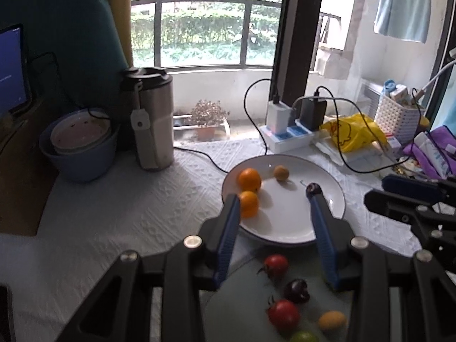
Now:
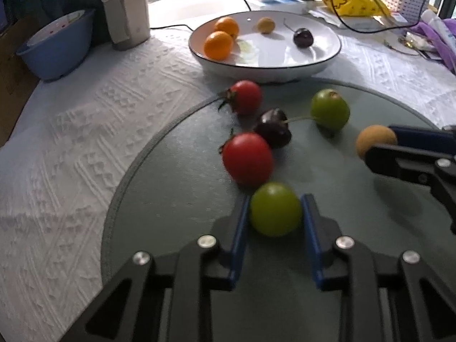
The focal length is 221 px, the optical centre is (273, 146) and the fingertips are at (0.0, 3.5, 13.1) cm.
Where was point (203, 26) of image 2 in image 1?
[231, 175]
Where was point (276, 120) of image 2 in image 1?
[300, 288]
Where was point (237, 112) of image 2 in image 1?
[271, 278]
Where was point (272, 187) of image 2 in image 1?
[303, 334]
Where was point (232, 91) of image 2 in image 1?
[268, 265]
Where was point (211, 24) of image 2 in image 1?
[237, 173]
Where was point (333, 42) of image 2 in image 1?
[339, 200]
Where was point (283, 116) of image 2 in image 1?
[304, 284]
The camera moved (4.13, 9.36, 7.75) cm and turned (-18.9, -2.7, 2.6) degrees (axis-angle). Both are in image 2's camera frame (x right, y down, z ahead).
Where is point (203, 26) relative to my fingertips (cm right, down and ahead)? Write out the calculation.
Match in image 1: (231, 175)
Lens distortion: too large to triangulate
Depth by eye ≈ 24.6 cm
Right of the camera ≈ -9.0 cm
Down from the camera ≈ -15.5 cm
From the fingertips = (right, down, depth) − fingertips = (-9.0, -15.5, 24.6) − (0.0, 3.5, 13.1) = (-9.0, -19.0, 11.5) cm
Would the fingertips close on that exact spot? no
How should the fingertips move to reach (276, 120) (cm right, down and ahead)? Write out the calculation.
Match in image 1: (300, 288)
Lens distortion: too large to triangulate
Depth by eye ≈ 14.7 cm
Right of the camera = (x − centre x) × depth / focal length = (276 − 273) × 14.7 / 221 = 0.2 cm
Down from the camera = (y − centre y) × depth / focal length = (120 − 146) × 14.7 / 221 = -1.7 cm
From the fingertips = (right, down, depth) − fingertips = (0.2, -1.7, 14.7) − (0.0, 3.5, 13.1) = (0.2, -5.2, 1.6) cm
Would the fingertips close on that exact spot? no
